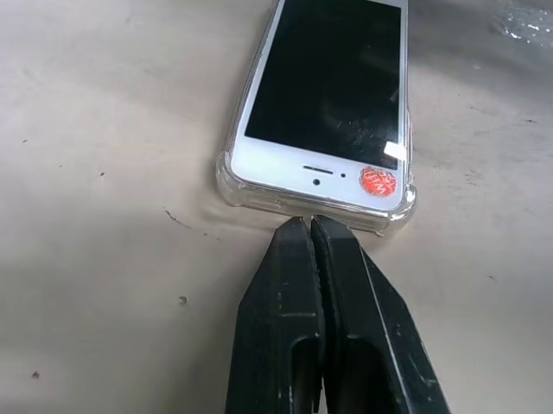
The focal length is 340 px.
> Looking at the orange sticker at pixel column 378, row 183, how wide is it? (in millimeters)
Somewhere near 11 millimeters.
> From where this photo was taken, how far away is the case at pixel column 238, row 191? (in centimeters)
I'd estimate 10.4 centimeters.
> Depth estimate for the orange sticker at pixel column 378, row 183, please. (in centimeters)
Close to 10.8 centimeters.
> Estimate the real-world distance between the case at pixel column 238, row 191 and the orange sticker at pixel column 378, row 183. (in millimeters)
Straight line: 44 millimeters.
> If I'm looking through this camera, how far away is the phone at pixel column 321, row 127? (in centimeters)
The depth is 11.6 centimeters.
